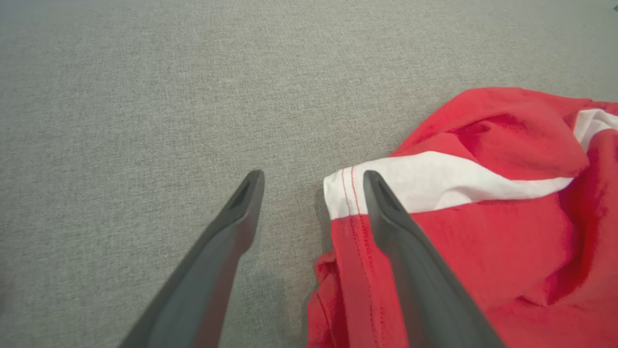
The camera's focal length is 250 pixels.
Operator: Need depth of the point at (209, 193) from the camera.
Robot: approx. 15.2 centimetres
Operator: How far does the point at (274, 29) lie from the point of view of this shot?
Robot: approx. 21.9 centimetres
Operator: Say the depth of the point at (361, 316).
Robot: approx. 11.3 centimetres
